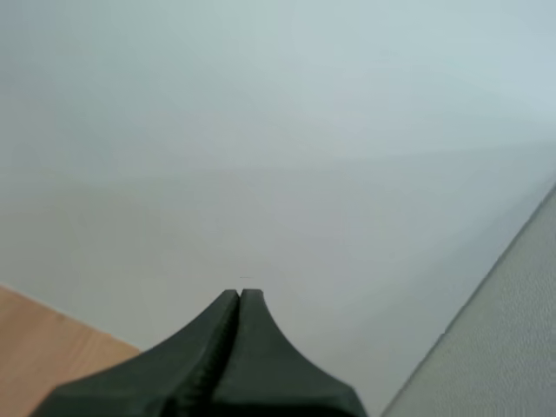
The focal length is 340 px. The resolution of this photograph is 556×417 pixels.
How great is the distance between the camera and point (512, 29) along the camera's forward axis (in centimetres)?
41.4

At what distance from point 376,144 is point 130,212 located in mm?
343

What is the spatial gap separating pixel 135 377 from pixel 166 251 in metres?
0.44

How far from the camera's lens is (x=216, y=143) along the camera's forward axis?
0.44 m

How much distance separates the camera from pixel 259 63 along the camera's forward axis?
16.18 inches

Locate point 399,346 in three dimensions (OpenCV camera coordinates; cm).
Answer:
(19.2, 21.7, 54.0)

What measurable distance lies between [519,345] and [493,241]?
0.15 metres

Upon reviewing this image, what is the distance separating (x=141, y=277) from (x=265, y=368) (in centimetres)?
46.1

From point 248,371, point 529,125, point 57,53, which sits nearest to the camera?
point 248,371

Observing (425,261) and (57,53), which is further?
(425,261)

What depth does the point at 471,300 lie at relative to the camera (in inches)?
20.58

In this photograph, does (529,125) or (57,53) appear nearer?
(57,53)

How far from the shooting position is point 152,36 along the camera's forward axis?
0.40m

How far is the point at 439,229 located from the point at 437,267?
6.0 centimetres

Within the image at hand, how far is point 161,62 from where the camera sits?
1.327ft

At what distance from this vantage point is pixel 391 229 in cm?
48.5

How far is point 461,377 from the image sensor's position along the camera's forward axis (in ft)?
1.58

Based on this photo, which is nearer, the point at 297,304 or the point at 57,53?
the point at 57,53

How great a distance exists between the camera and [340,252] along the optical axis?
492 mm

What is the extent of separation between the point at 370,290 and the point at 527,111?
328 millimetres

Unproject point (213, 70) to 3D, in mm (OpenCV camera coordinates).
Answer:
(-82, -173, 410)

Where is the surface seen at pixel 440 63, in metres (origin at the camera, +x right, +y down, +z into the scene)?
(0.203, -0.188, 0.424)

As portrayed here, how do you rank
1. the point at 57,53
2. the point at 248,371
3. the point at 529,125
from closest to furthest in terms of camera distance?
the point at 248,371
the point at 57,53
the point at 529,125
